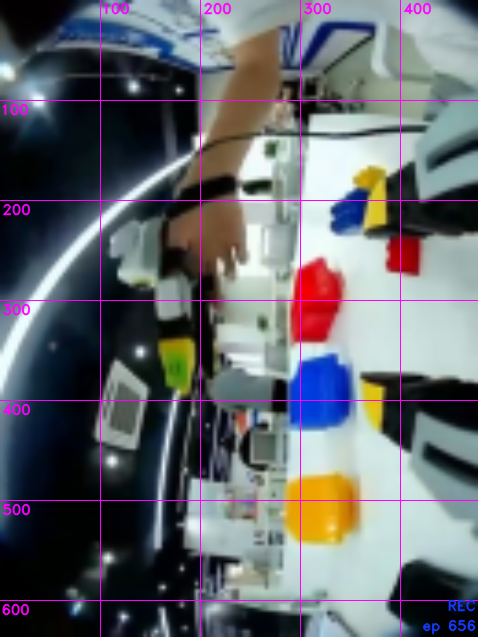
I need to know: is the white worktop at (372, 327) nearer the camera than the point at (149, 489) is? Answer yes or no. yes
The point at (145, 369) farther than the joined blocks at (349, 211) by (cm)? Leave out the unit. 321.5
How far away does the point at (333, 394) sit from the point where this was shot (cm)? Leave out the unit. 31.1
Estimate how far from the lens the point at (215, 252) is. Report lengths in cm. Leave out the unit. 25.2
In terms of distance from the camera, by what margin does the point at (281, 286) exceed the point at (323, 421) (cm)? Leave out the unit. 422.1
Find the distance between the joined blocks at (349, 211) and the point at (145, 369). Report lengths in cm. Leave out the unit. 370.3
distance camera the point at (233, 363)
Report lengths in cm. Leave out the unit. 570.7
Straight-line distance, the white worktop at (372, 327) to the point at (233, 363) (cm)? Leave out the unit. 556.8
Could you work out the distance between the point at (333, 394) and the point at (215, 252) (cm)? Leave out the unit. 26.3
